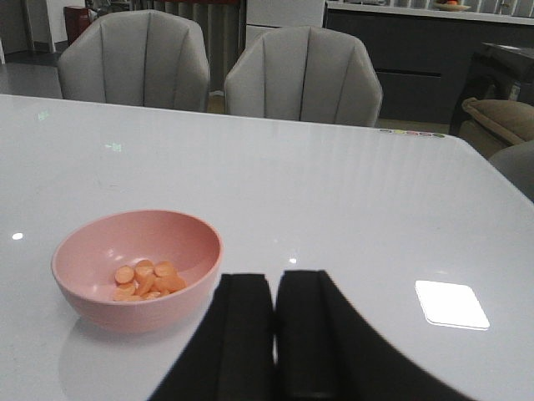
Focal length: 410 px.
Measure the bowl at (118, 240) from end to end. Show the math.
Physical span: about 12.2 cm
Edge pixels: (52, 271), (217, 271)
Span in pixels = 217 - 52 = 165 px
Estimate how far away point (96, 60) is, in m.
1.335
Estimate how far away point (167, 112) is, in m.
0.908
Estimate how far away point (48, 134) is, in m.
0.733
